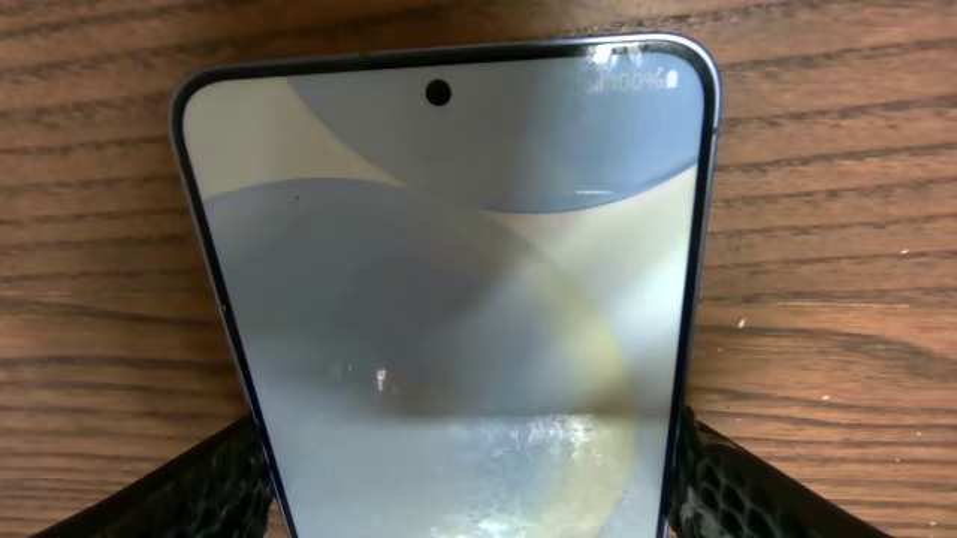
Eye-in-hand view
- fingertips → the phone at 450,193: 51 millimeters
